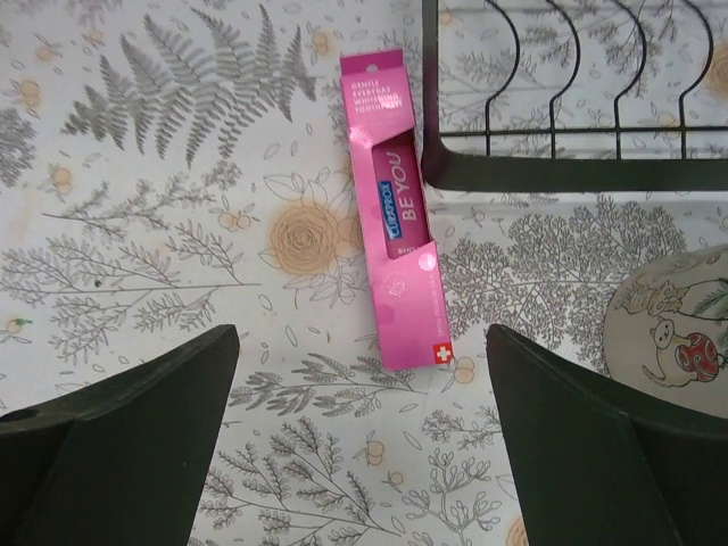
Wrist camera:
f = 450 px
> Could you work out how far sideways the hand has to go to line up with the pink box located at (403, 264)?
2.1 cm right
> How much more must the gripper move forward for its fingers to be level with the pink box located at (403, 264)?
7.1 cm
